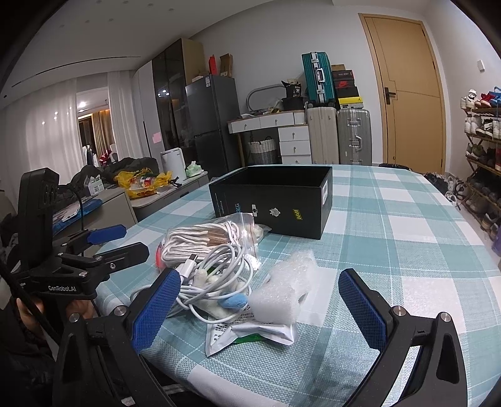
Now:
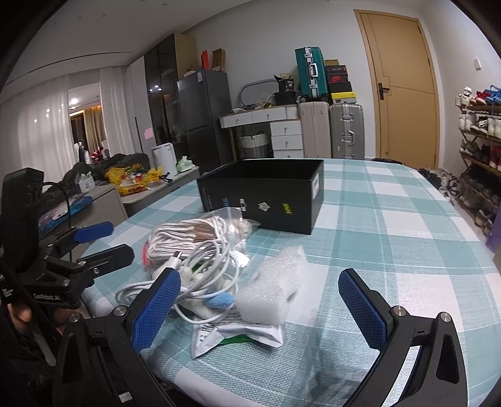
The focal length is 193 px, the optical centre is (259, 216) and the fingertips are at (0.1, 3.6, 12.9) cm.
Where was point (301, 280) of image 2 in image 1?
[311, 283]
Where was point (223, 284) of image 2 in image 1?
[237, 286]
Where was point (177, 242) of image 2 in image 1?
[191, 246]
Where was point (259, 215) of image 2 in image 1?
[270, 221]
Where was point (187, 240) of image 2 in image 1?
[200, 244]
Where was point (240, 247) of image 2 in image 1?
[253, 251]
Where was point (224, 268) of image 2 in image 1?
[239, 270]
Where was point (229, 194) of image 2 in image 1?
[240, 199]
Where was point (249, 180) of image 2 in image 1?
[259, 186]
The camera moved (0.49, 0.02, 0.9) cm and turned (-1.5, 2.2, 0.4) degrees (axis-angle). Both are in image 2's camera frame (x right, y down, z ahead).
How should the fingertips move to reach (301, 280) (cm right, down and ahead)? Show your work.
Same point in image 1: (311, 283)
Lens distortion: small
With the camera's turn undone = (311, 283) rotated by (1.5, -2.2, -0.4) degrees = (303, 276)
Disparity in y = 276 - 280 = -4 px, too small to triangulate
Depth by eye ~ 17.5 cm
Right of the camera ~ 4.0 cm
Down from the camera ~ 6.1 cm
Offset = (right, down, depth) - fingertips = (4.0, 6.1, 17.5) - (0.1, 3.6, 12.9) = (3.9, 2.5, 4.6) cm
Between the fingers? no
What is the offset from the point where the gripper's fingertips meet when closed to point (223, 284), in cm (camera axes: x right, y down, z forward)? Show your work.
Same point in image 1: (237, 286)
Lens distortion: small
With the camera's turn undone = (237, 286) rotated by (1.5, -2.2, -0.4) degrees = (230, 281)
Disparity in x = 230 - 223 = 7 px, too small to triangulate
Depth by eye ~ 14.2 cm
Right of the camera ~ -2.8 cm
Down from the camera ~ 5.3 cm
Offset = (right, down, depth) - fingertips = (-2.8, 5.3, 14.2) - (0.1, 3.6, 12.9) = (-2.9, 1.7, 1.3) cm
Between the fingers? no
